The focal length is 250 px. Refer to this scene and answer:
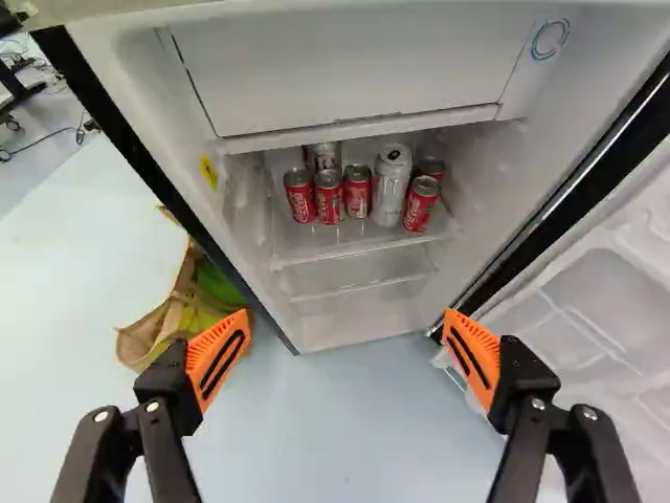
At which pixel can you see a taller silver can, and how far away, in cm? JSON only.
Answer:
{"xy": [394, 186], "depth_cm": 44.0}

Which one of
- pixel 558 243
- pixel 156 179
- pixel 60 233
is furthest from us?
pixel 60 233

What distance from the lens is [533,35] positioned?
0.795ft

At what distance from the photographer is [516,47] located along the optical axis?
250mm

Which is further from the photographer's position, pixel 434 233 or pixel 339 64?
pixel 434 233

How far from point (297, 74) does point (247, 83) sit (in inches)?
1.83

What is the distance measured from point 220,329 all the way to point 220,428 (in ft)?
2.337

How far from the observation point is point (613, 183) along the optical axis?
25.3 centimetres

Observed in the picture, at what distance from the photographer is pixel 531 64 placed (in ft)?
0.883

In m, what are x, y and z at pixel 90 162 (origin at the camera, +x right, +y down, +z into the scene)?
(-1.375, -0.537, 1.301)

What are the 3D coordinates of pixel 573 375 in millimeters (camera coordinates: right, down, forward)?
(318, 158, 341)

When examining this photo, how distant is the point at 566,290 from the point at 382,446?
0.589 meters

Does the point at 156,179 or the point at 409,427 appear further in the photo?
the point at 409,427

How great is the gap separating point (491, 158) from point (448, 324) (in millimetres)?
356

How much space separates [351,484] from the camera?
0.603m

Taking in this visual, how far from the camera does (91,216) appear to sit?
1088 mm

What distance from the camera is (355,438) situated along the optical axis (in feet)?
2.149

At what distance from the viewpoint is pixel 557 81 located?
27.4 centimetres

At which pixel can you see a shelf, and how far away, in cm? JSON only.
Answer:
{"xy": [350, 242], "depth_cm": 49.2}
